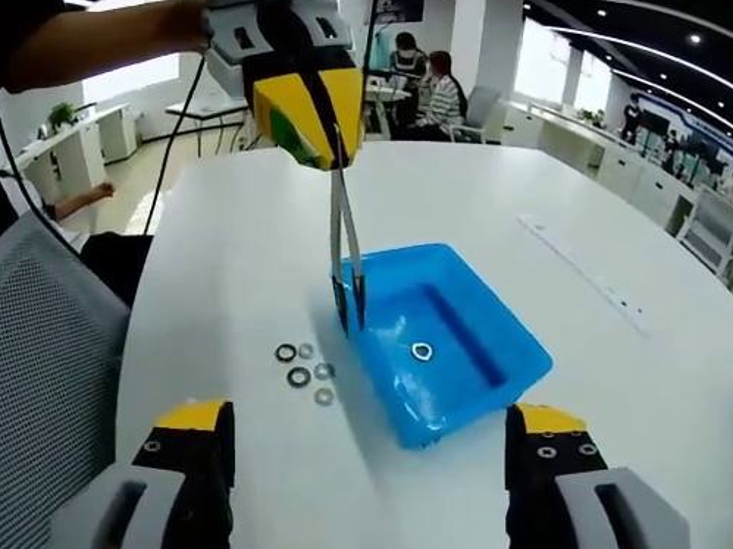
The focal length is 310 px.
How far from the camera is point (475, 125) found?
1987 mm

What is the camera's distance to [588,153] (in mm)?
2671

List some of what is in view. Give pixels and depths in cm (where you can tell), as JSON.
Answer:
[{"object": "mesh chair", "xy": [3, 351]}, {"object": "tweezers", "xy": [338, 235]}, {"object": "container", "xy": [491, 379], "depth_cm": 24.0}]

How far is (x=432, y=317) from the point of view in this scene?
0.29 meters

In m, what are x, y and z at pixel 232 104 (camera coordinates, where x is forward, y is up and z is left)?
(0.648, 0.425, 0.340)

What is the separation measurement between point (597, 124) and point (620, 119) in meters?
1.09

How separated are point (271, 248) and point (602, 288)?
46.1cm

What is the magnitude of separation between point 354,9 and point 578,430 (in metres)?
4.61

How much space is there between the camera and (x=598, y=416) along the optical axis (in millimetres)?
204

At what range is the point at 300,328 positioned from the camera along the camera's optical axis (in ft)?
0.91

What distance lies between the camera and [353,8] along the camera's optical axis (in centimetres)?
298.8

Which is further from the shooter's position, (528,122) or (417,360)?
(528,122)

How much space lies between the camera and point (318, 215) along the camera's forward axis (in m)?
0.44

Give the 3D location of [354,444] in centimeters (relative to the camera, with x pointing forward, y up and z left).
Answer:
(19.5, -11.9, 0.9)

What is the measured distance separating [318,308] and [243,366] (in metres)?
0.09

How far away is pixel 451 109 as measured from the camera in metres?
2.07

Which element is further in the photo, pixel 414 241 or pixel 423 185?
pixel 423 185
